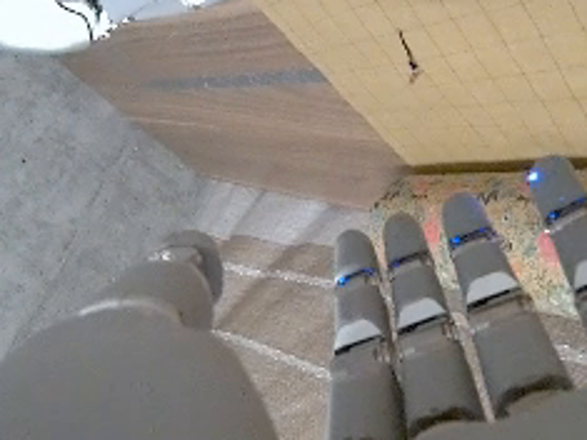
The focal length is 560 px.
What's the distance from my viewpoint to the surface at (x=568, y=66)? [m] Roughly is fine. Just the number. 0.34
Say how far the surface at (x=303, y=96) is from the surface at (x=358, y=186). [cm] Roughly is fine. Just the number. 17
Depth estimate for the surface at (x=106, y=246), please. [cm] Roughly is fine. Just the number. 105
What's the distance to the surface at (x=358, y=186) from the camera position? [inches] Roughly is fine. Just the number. 29
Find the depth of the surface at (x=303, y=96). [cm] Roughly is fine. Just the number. 59
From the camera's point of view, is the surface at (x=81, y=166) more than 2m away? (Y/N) N.
